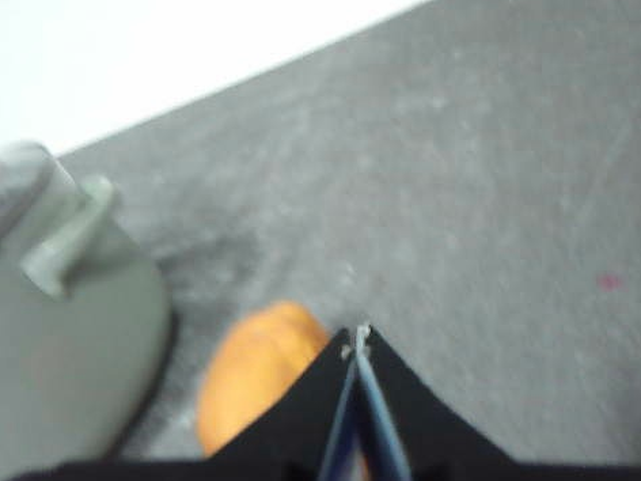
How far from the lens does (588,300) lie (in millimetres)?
285

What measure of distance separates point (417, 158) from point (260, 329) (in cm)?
22.2

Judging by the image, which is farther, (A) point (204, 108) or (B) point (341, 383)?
(A) point (204, 108)

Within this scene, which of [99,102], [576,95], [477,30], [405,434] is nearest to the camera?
[405,434]

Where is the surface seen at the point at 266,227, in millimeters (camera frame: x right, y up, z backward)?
(-43, 10, -492)

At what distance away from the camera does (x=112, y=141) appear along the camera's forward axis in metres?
0.915

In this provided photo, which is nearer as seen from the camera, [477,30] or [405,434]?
[405,434]

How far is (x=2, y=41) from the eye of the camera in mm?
886

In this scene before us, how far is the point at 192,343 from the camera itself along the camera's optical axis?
0.418 m

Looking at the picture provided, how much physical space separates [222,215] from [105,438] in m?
0.245

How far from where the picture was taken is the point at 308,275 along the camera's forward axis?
41.3 cm

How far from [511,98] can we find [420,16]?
29.3 centimetres

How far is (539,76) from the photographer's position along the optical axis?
1.532 feet

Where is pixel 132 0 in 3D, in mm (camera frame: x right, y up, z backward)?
(-244, 313, -811)

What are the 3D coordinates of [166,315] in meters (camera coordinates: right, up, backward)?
(-0.098, -0.048, -0.401)

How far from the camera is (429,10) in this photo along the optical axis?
710 millimetres

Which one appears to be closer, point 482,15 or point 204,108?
point 482,15

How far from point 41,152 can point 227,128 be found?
34.1 cm

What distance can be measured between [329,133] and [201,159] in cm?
17.6

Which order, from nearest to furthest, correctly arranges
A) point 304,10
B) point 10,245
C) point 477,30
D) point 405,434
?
point 405,434, point 10,245, point 477,30, point 304,10

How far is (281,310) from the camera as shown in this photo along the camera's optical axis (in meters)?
0.307

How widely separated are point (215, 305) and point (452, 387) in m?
0.206

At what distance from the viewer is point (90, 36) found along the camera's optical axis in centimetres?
85.6
